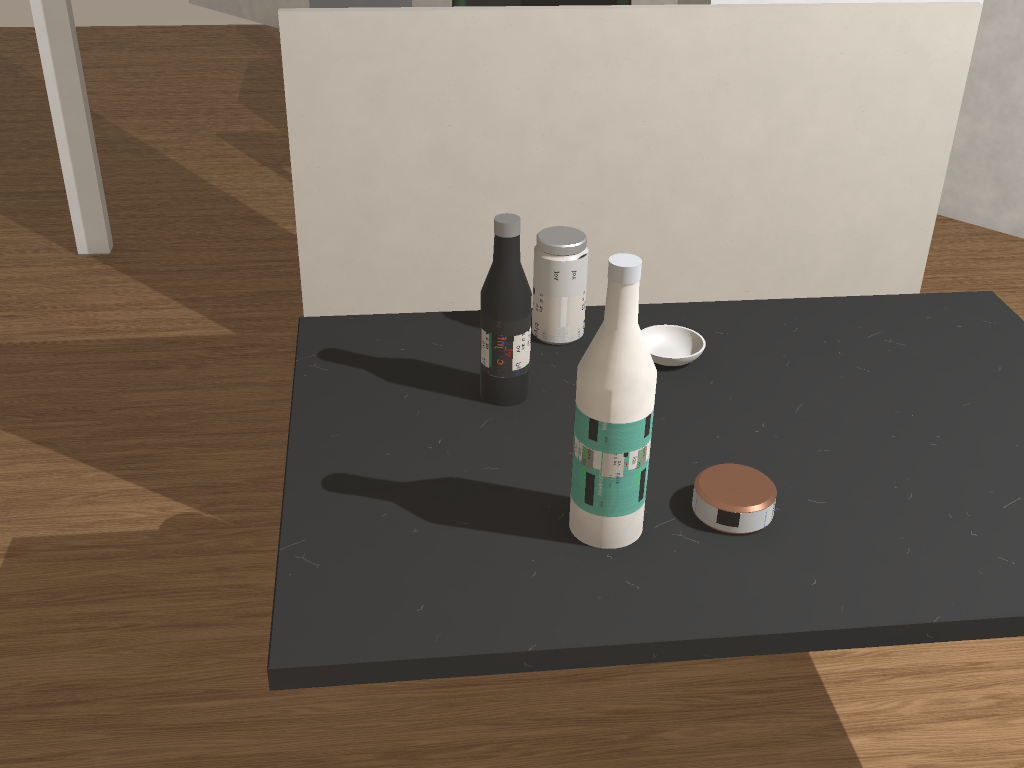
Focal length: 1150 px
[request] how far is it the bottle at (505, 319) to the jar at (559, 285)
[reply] 0.17 m
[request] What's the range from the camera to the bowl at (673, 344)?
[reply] 1.52 m
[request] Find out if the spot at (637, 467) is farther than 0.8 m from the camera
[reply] yes
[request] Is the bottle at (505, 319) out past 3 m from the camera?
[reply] no
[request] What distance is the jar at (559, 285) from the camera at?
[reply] 1.48 m
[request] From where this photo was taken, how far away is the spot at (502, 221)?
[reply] 1.29 m
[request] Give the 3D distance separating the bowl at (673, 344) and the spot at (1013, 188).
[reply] 2.30 m
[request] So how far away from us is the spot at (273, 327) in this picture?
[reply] 2.86 m
